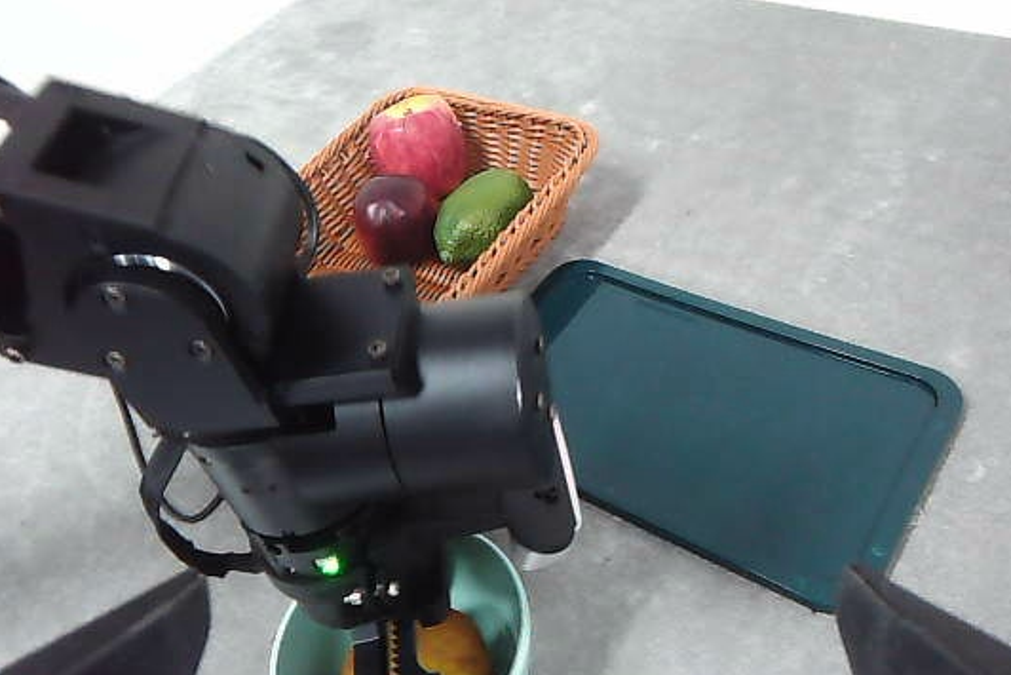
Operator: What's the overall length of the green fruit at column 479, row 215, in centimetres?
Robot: about 7.6 cm
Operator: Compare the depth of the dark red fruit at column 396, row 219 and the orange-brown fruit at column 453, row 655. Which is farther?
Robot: the dark red fruit
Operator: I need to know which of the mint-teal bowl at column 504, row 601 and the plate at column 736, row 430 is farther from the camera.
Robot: the plate
